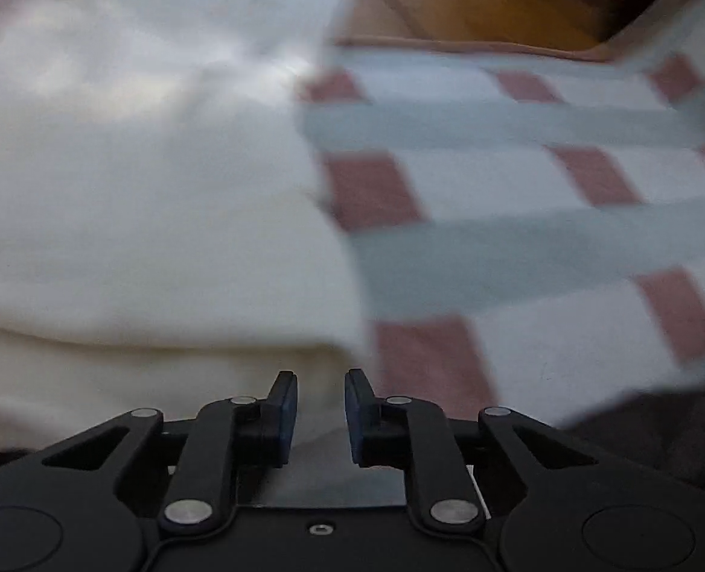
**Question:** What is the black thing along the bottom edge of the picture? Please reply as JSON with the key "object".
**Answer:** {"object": "two-jawed gripper"}

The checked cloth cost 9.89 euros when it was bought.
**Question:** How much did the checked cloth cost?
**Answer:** The checked cloth cost 9.89 euros.

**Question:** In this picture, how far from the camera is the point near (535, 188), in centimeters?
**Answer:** approximately 31.1 centimetres

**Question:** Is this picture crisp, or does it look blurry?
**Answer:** Blurry, especially the fabrics

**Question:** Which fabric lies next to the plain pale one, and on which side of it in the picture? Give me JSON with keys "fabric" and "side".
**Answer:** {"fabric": "checked cloth", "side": "right"}

